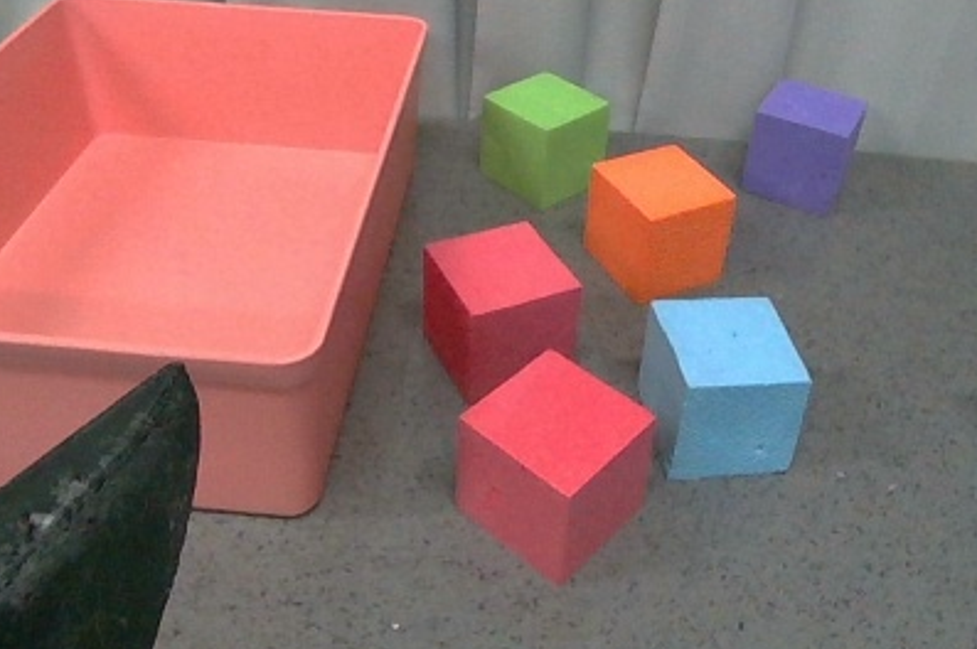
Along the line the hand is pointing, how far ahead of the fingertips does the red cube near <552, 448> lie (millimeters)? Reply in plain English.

The red cube near <552, 448> is 217 millimeters ahead.

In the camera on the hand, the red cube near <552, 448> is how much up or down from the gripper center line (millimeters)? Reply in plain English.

Offset is 208 millimeters down.

